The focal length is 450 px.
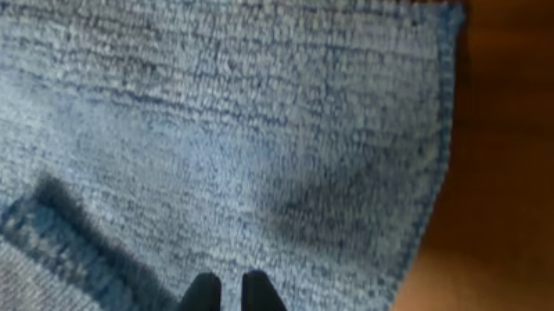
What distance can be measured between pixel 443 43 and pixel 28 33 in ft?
0.33

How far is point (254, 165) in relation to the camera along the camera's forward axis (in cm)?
10.6

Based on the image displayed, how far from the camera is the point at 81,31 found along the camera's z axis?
0.11 m

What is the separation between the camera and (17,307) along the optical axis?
13.2cm

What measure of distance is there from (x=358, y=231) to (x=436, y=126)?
0.03 metres

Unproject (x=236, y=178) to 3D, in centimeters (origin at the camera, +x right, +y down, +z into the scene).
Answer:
(-1.0, 0.6, 10.8)

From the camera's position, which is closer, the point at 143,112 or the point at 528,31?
the point at 528,31

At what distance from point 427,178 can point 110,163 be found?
7.8 centimetres

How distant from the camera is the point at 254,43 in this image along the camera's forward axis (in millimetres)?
99

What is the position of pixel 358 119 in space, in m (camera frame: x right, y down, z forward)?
(0.017, -0.008, 0.098)

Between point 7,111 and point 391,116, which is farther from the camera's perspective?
point 7,111

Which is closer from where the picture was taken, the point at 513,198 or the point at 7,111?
the point at 513,198

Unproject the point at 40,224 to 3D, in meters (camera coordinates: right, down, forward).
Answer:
(-0.070, 0.021, 0.127)

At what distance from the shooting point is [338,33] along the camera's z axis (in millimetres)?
94

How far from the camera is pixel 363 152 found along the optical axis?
9.9 cm

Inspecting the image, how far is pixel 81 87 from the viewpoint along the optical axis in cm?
11.2

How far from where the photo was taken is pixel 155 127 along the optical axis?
109mm

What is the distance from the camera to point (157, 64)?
4.12 inches

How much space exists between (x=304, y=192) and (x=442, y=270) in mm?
34

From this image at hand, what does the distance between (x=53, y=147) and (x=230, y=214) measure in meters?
0.06

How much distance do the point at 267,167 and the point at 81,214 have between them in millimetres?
60
